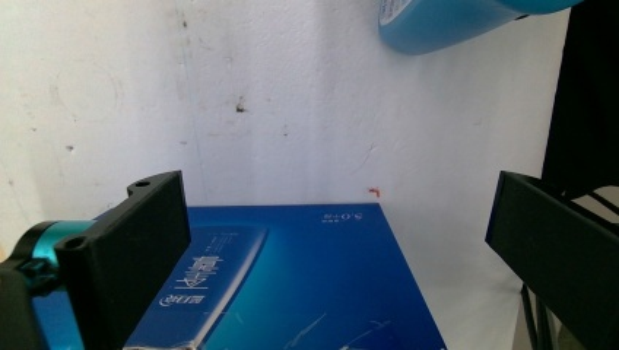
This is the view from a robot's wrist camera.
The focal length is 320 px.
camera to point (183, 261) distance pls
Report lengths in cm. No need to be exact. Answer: 20 centimeters.
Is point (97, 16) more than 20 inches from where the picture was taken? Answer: Nope.
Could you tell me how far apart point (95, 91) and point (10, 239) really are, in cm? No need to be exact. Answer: 18 centimeters.
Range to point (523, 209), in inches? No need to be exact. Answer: 3 inches.
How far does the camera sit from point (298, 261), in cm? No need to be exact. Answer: 19 centimeters.
